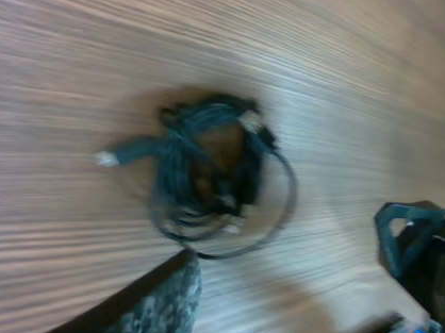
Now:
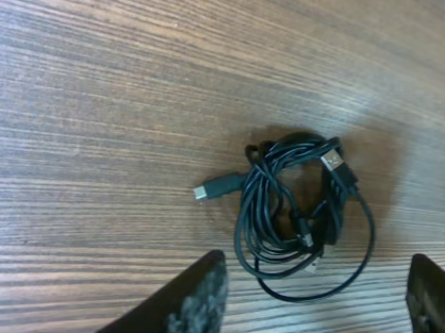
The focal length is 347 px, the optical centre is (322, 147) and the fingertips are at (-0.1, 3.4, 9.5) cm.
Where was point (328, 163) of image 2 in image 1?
[245, 123]
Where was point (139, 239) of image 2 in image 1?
[35, 212]
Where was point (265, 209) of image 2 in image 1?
[184, 173]
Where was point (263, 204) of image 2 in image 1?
[181, 169]
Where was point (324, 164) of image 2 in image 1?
[241, 125]
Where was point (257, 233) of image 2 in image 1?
[175, 198]
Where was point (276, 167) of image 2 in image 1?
[193, 129]
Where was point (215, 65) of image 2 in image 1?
[115, 17]
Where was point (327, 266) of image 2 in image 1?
[247, 225]
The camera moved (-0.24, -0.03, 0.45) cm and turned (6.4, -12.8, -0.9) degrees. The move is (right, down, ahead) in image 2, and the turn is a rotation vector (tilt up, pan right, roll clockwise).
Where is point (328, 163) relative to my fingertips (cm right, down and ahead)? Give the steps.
Match in image 1: (245, 123)
Lens distortion: small
Corrected for the turn = (245, 123) rotated by (-6.4, 12.8, 0.9) degrees = (324, 161)
Disparity in x = 324 - 328 = -4 px, too small to triangulate
Estimated depth ~ 25.8 cm
Right of the camera = (x - centre x) * depth / focal length = (328 - 322) * 25.8 / 347 = 0.4 cm
Down from the camera = (y - centre y) * depth / focal length = (163 - 147) * 25.8 / 347 = 1.2 cm
Offset = (right, down, depth) - fingertips = (0.4, 1.2, 25.8) - (-0.1, 3.4, 9.5) = (0.5, -2.2, 16.3) cm
Between the fingers? no
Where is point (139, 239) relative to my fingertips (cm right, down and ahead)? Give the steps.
Match in image 1: (35, 212)
Lens distortion: small
Corrected for the turn = (35, 212) rotated by (-6.4, 12.8, 0.9) degrees = (141, 238)
Disparity in x = 141 - 139 = 2 px, too small to triangulate
Estimated depth ~ 21.4 cm
Right of the camera ~ -11.4 cm
Down from the camera ~ 5.8 cm
Offset = (right, down, depth) - fingertips = (-11.4, 5.8, 21.4) - (-0.1, 3.4, 9.5) = (-11.3, 2.4, 11.9) cm
Between the fingers? no
